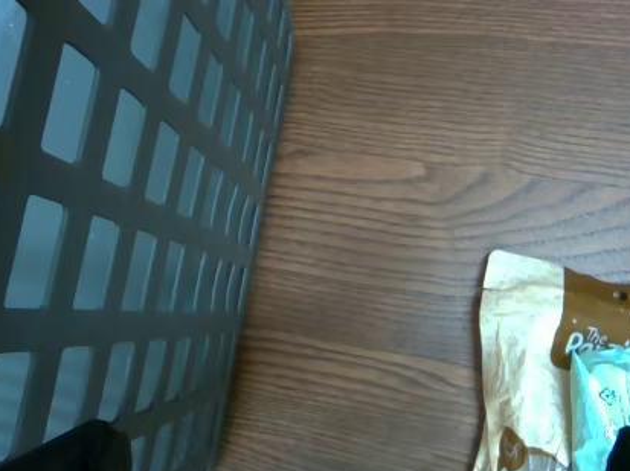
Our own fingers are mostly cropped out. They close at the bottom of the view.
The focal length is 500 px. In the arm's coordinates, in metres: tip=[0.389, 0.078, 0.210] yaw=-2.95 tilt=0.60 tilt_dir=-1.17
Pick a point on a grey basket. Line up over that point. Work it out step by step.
Grey basket: pixel (73, 134)
Where the gripper would land: (405, 373)
Gap right in the picture ≈ -0.071 m
Gap up in the picture ≈ 0.071 m
Picture right, in the arm's axes = (cos(yaw), sin(yaw)) = (cos(-2.95), sin(-2.95)) = (-0.982, -0.190)
Picture up, in the arm's axes = (-sin(yaw), cos(yaw)) = (0.190, -0.982)
Move = gap right · picture right + gap up · picture up = -0.071 · (-0.982, -0.190) + 0.071 · (0.190, -0.982) = (0.083, -0.056) m
New position = tip + move = (0.389, 0.078) + (0.083, -0.056) = (0.472, 0.022) m
Length of the move = √(0.083² + (-0.056)²) = 0.100 m
Lined up to begin with (within 0.02 m)? 0.100 ≥ 0.02, so no
